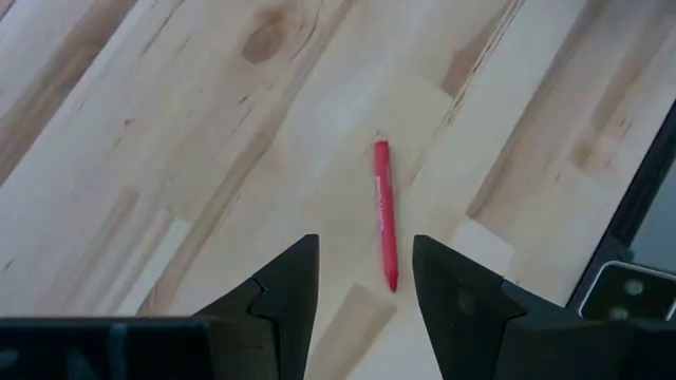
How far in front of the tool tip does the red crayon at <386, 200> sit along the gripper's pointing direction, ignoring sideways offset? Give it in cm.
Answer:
9.6
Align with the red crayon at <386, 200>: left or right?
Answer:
right
